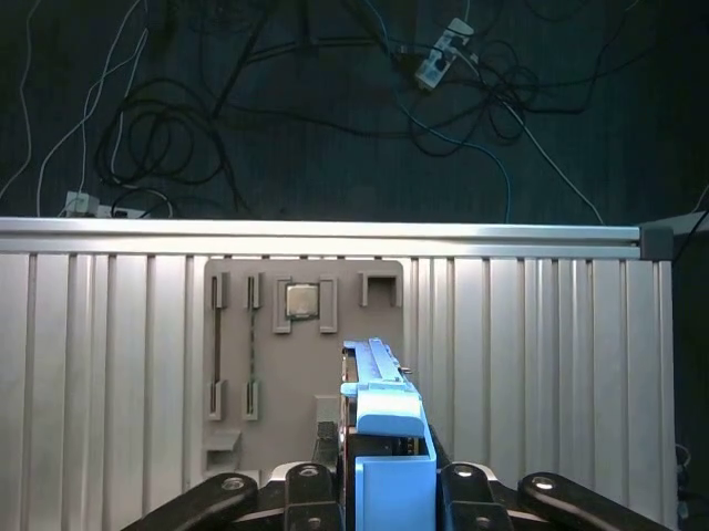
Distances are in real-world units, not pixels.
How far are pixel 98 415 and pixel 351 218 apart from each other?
0.951m

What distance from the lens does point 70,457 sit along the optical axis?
1.456ft

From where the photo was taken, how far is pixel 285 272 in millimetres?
456

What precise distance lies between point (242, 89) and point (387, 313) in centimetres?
109.7

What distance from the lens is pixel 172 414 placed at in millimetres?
452

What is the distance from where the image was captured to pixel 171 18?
1311 mm

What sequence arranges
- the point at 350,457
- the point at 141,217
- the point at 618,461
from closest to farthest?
the point at 350,457 → the point at 618,461 → the point at 141,217

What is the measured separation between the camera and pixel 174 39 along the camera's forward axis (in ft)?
4.293

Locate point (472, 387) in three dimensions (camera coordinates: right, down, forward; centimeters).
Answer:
(12.8, 12.7, 47.5)

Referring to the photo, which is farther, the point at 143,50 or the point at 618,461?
the point at 143,50

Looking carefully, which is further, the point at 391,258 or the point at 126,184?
the point at 126,184

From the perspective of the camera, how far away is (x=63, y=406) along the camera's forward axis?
445mm

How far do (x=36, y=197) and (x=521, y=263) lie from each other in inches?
54.24

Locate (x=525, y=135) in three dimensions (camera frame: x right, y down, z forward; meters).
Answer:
(0.530, -0.422, 1.352)

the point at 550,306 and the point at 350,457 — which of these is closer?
the point at 350,457

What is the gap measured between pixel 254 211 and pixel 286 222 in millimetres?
864

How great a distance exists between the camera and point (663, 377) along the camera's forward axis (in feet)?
1.608

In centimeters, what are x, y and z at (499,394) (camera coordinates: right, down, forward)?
(15.7, 13.4, 47.6)

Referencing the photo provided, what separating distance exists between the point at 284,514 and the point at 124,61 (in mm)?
1541

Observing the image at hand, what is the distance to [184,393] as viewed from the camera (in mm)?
454

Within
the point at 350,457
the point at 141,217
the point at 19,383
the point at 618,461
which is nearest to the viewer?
the point at 350,457

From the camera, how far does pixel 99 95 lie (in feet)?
4.236

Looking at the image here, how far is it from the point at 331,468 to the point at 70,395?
445mm
